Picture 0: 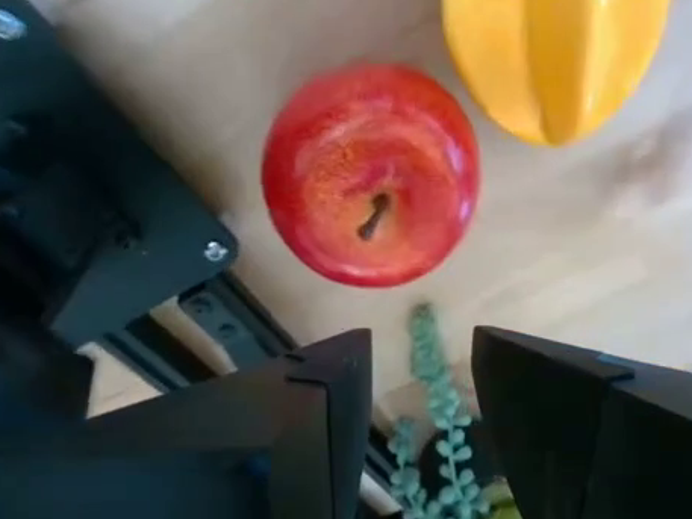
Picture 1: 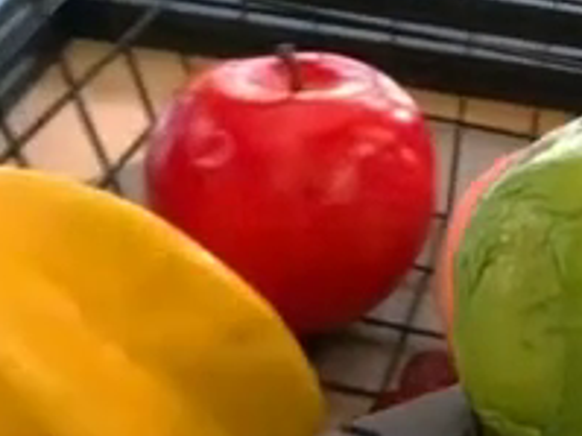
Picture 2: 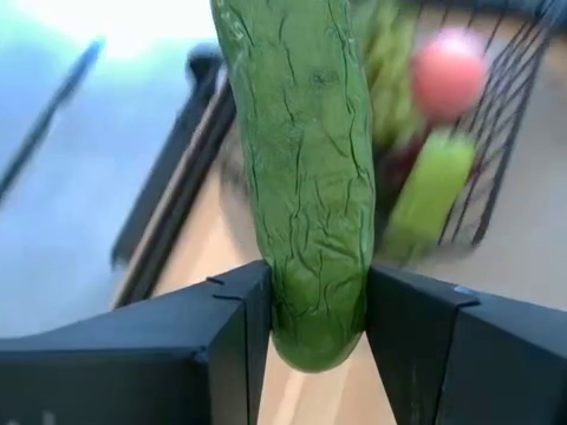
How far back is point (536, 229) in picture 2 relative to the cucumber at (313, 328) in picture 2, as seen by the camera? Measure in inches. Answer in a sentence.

Point (536, 229) in picture 2 is more remote from the camera than the cucumber at (313, 328) in picture 2 by 9.4 inches.

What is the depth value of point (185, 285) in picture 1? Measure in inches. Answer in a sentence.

Measured from the camera, point (185, 285) in picture 1 is 8.4 inches away.

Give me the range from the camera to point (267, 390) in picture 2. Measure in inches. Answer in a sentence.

In camera coordinates, point (267, 390) in picture 2 has a depth of 12.5 inches.

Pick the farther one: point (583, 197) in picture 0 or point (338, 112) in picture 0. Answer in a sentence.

Of point (583, 197) in picture 0 and point (338, 112) in picture 0, the more remote from the camera is point (583, 197) in picture 0.

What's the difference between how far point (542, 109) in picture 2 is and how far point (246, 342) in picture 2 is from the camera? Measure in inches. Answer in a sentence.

With point (246, 342) in picture 2 set to zero depth, point (542, 109) in picture 2 sits at 12.7 inches.

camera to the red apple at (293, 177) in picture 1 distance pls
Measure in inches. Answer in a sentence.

The red apple at (293, 177) in picture 1 sits 10.3 inches from the camera.

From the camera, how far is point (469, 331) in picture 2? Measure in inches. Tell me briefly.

The depth of point (469, 331) in picture 2 is 2.4 inches.

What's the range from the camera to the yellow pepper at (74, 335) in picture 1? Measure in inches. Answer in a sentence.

The yellow pepper at (74, 335) in picture 1 has a depth from the camera of 8.1 inches.

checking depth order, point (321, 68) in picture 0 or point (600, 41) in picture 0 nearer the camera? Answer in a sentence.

When point (321, 68) in picture 0 and point (600, 41) in picture 0 are compared by distance to the camera, the closer is point (600, 41) in picture 0.

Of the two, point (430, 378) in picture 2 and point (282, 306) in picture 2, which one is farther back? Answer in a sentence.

Between point (430, 378) in picture 2 and point (282, 306) in picture 2, the greater distance from the camera belongs to point (282, 306) in picture 2.

